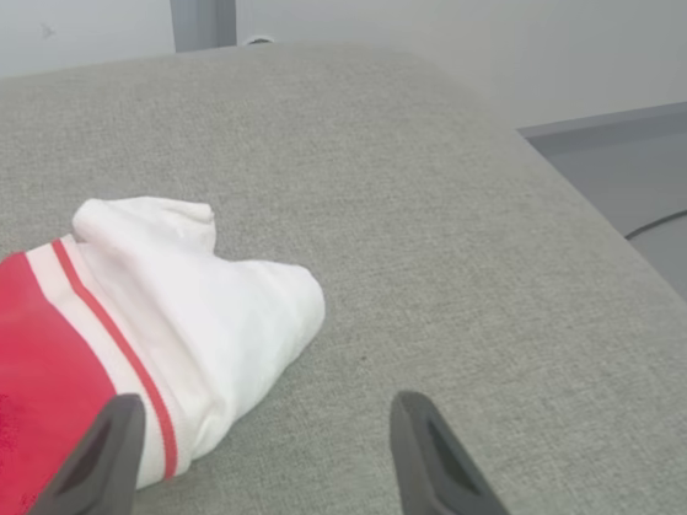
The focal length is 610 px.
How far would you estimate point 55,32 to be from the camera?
48.2 cm

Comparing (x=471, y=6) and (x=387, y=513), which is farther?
(x=471, y=6)

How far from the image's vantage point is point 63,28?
48.3cm

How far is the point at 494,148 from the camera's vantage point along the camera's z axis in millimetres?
324

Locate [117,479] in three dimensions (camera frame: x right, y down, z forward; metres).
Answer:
(-0.032, 0.032, 0.080)

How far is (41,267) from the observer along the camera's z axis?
19.0 cm

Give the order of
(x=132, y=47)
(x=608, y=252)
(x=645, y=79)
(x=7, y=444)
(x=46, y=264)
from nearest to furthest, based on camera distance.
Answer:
1. (x=7, y=444)
2. (x=46, y=264)
3. (x=608, y=252)
4. (x=132, y=47)
5. (x=645, y=79)

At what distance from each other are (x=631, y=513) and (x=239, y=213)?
176mm

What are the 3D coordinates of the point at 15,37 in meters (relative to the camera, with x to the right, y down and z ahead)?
(-0.266, -0.180, 0.470)

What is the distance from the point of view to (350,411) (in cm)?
19.5

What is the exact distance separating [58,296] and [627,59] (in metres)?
0.818

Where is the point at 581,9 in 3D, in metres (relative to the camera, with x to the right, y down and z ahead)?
(0.261, -0.275, 0.735)

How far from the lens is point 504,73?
2.461 feet

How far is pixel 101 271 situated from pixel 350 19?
50.2cm

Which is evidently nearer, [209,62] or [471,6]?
[209,62]

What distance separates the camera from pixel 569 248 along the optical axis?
0.274 meters

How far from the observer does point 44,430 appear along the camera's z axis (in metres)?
0.132

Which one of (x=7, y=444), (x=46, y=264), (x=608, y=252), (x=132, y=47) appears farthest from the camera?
(x=132, y=47)

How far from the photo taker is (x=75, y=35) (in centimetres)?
48.9

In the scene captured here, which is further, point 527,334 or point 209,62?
point 209,62

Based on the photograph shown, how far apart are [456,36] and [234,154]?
472 millimetres

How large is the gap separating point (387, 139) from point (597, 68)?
1.962 ft

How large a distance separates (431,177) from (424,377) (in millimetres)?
118
